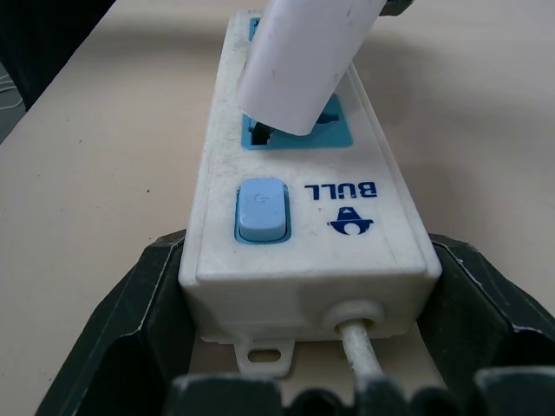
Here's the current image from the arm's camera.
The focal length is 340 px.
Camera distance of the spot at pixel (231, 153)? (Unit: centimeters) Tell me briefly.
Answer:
Its depth is about 9.6 centimeters.
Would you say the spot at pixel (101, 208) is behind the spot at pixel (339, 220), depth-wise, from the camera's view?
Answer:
yes
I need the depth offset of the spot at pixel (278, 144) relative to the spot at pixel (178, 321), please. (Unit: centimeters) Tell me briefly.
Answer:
The spot at pixel (278, 144) is farther by 2.8 centimeters.
